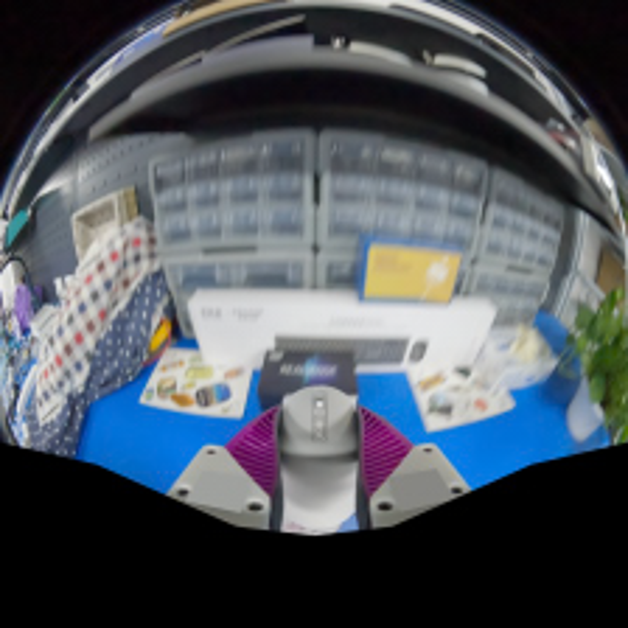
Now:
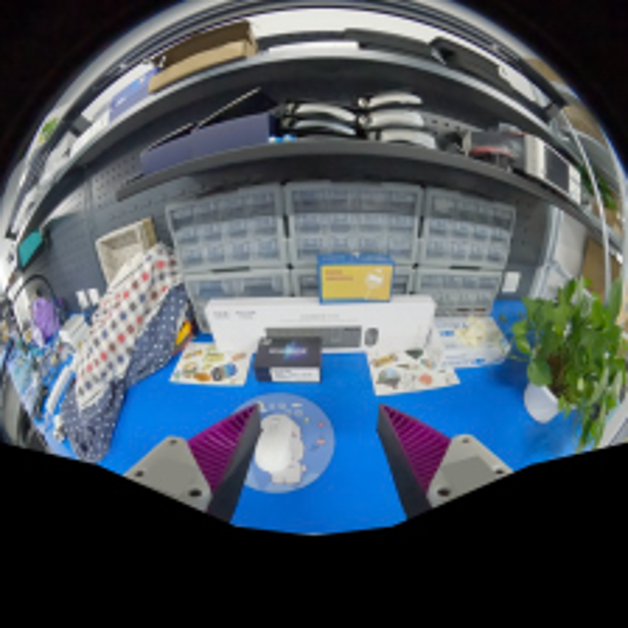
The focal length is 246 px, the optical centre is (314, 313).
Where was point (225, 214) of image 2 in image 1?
[229, 169]
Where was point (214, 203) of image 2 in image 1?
[215, 152]
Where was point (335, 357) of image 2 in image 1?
[371, 378]
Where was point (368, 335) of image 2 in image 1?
[416, 348]
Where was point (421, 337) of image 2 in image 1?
[473, 352]
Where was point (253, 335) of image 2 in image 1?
[257, 344]
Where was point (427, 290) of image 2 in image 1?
[483, 293]
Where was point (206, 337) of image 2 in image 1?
[189, 344]
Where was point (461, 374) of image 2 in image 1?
[516, 395]
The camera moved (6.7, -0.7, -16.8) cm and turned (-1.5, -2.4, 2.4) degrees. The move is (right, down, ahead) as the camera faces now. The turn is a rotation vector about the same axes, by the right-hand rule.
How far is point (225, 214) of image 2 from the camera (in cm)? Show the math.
Match in image 1: (229, 169)
Lens distortion: too large to triangulate
Depth ≈ 47.1 cm
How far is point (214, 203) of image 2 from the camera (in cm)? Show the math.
Match in image 1: (215, 152)
Lens distortion: too large to triangulate
Depth ≈ 45.5 cm
